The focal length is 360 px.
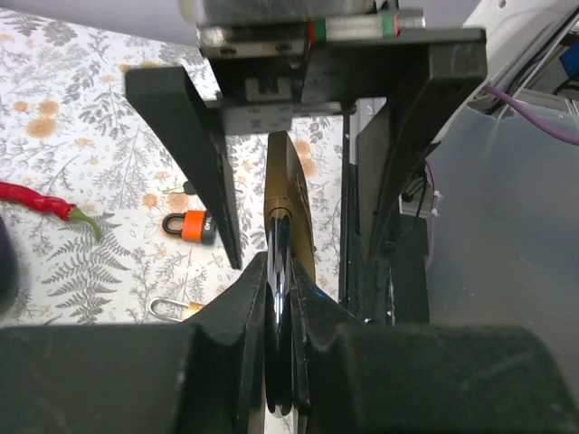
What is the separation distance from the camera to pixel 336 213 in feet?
1.786

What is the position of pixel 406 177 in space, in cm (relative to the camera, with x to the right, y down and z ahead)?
(5.9, -2.0, 16.8)

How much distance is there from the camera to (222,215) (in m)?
0.175

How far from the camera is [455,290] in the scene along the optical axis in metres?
0.517

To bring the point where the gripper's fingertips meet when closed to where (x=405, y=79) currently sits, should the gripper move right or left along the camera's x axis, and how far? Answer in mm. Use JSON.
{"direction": "right", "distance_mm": 50}

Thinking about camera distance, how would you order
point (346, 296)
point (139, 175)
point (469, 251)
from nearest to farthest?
point (346, 296), point (139, 175), point (469, 251)

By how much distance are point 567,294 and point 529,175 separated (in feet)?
0.740

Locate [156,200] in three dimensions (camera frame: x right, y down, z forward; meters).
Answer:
(-0.179, -0.029, 0.505)

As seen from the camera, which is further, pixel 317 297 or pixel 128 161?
pixel 128 161

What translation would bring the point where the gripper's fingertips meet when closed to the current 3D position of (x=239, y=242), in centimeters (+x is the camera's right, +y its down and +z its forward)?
(-2.2, -0.6, 4.7)

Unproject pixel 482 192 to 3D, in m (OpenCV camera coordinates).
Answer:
(0.350, -0.049, 0.616)

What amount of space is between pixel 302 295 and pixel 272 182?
0.054 m

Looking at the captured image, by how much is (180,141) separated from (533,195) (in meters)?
0.696

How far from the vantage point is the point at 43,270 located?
435mm

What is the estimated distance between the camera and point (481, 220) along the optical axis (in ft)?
1.927

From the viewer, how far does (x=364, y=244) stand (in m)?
0.208

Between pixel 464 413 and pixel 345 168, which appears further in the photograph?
pixel 345 168

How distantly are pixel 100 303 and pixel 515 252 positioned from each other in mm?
615

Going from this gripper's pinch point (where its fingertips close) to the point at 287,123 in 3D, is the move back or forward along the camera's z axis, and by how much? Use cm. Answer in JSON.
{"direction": "forward", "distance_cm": 4.2}

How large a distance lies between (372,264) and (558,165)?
47.1 centimetres

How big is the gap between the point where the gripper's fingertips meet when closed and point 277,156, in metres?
0.045

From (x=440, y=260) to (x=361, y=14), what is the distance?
48.7 cm

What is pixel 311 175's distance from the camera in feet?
1.870

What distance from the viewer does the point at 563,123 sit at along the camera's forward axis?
2.435 ft

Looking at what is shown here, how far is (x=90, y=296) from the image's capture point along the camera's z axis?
43.0 centimetres

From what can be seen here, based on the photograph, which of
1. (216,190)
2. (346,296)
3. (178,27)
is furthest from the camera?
(178,27)

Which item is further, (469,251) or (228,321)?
(469,251)
